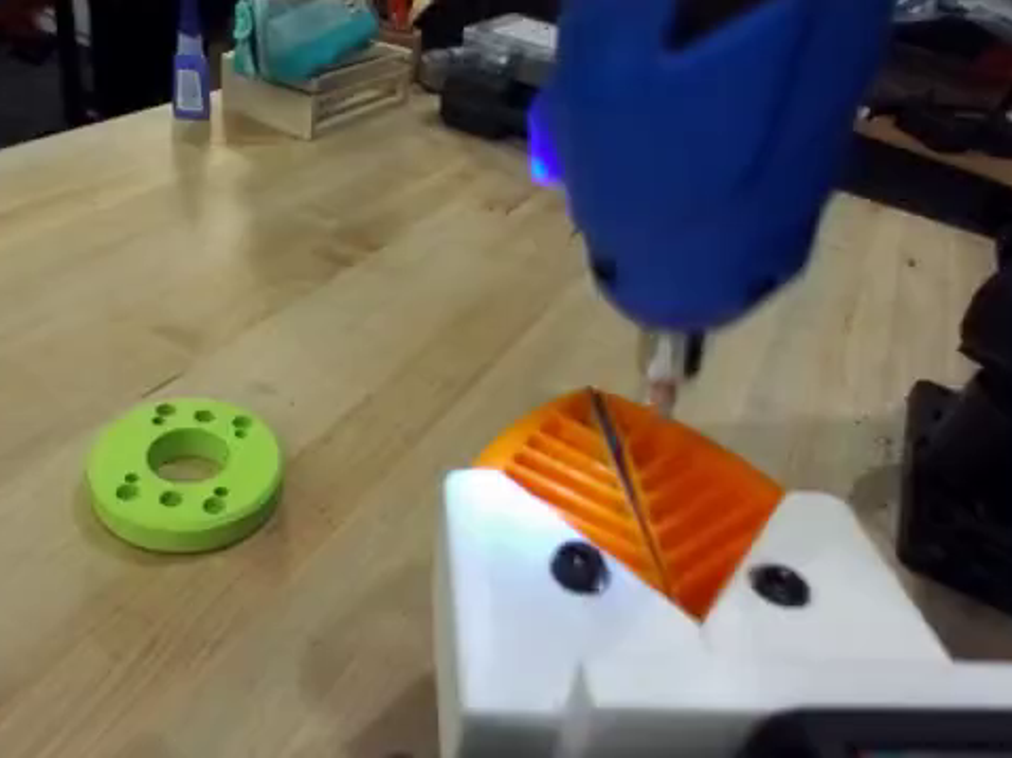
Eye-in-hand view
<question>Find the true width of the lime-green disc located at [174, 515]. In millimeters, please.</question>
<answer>It measures about 85 mm.</answer>
